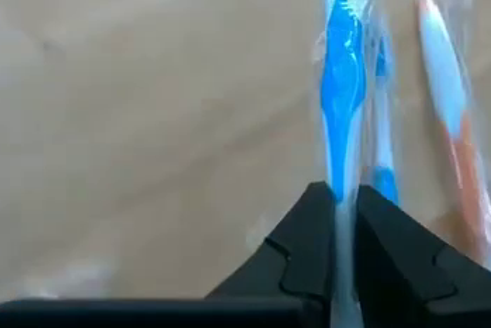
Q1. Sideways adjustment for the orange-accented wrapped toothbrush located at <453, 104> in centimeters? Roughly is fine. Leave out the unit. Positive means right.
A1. 6

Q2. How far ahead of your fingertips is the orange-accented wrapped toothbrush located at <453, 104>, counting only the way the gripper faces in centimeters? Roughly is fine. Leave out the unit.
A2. 10

